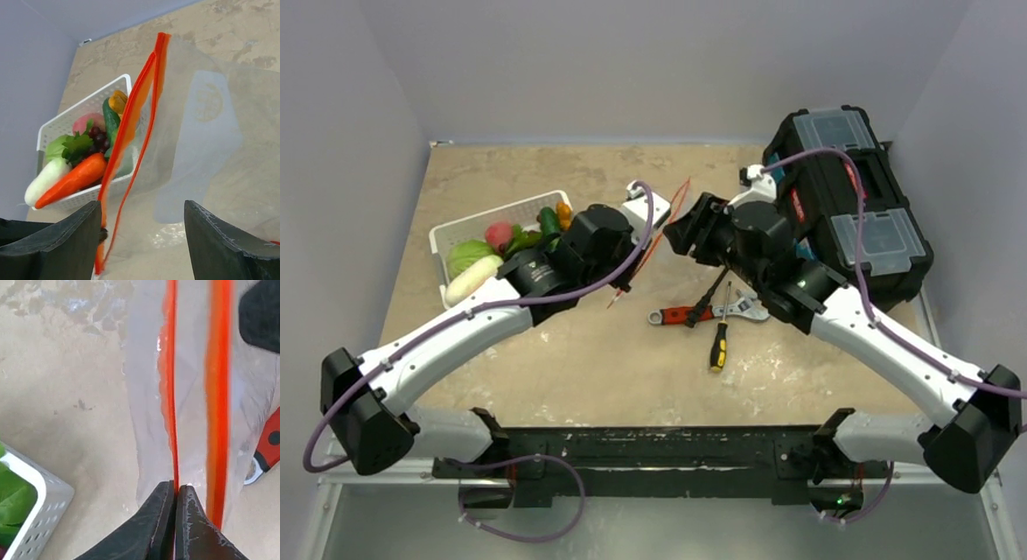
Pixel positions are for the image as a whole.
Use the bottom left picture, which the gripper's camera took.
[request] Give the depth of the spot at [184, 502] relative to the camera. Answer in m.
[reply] 0.117m
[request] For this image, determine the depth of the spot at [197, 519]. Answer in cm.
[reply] 10.2cm
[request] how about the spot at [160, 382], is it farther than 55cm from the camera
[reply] No
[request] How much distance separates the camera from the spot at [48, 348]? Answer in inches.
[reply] 16.5in
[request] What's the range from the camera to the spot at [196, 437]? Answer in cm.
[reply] 36.7cm
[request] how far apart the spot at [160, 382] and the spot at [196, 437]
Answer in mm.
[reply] 70mm
